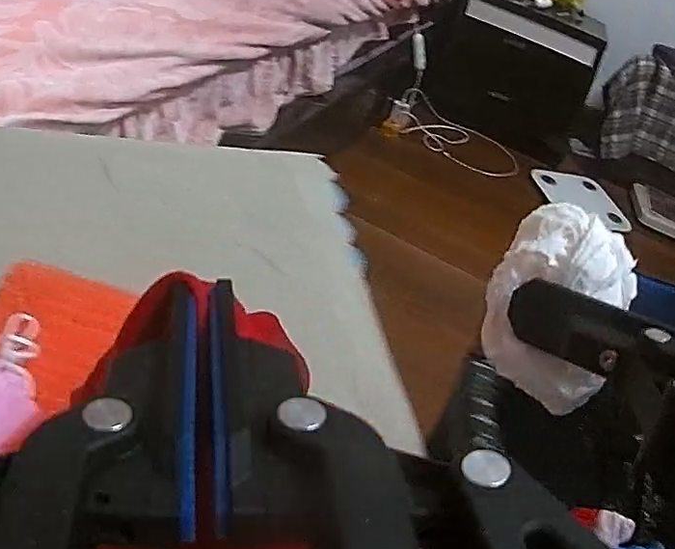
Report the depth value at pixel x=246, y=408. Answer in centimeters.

~9.0 centimeters

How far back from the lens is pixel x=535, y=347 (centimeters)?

~16.3 centimeters

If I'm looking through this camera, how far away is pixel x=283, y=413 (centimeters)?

~8.5 centimeters

